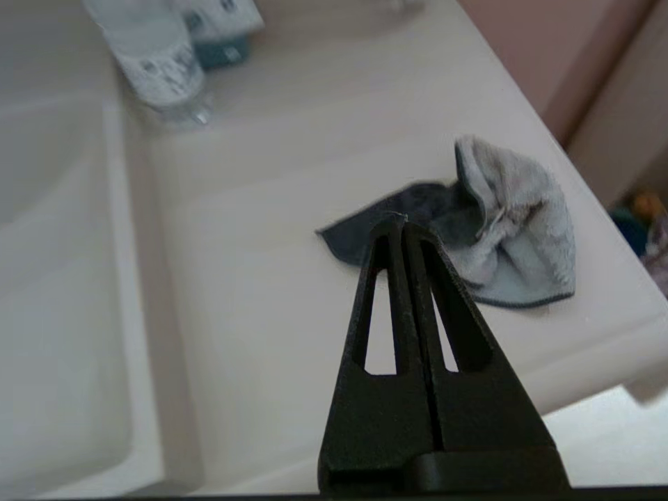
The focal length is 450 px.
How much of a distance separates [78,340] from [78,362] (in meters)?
0.019

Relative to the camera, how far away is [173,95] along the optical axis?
402 millimetres

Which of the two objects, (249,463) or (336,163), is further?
(336,163)

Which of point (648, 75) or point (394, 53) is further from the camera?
point (648, 75)

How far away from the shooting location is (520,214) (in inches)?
12.99

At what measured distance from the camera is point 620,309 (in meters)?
0.337

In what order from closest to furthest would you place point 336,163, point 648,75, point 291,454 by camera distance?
1. point 291,454
2. point 336,163
3. point 648,75

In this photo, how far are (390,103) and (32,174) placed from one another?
342 mm

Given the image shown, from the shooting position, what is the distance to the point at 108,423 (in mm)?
343

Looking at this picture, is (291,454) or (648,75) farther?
(648,75)

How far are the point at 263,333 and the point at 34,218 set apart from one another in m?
0.268

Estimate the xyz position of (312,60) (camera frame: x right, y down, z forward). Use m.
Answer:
(-0.023, -0.205, 0.488)

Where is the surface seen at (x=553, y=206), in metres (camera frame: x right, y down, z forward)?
(0.157, -0.032, 0.309)

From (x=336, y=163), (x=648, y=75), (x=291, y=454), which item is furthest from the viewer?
(x=648, y=75)

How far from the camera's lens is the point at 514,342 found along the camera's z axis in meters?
0.333

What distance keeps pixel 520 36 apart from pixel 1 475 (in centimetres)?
76.3

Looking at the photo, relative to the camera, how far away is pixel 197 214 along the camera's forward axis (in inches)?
16.17

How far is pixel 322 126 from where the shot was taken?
447mm

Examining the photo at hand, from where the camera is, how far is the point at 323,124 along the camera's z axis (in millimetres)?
448

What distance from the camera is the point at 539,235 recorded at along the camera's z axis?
1.066 feet

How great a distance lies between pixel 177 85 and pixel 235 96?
3.26 inches

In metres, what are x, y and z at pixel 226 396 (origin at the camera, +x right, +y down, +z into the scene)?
(-0.078, 0.107, 0.334)

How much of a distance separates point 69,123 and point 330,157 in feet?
0.745
